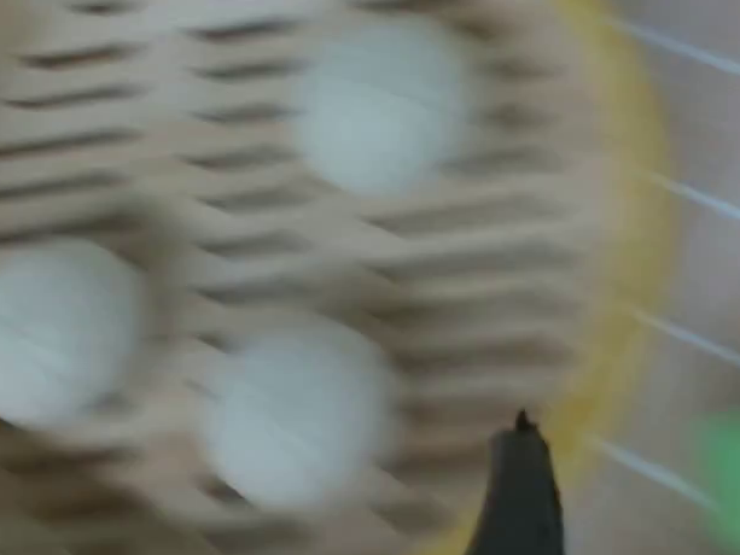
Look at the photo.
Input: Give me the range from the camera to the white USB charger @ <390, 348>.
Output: I can't answer that: there isn't a white USB charger in the photo.
Input: I want to know how far pixel <313, 354> is from the camera.
Output: Close to 29.5 cm.
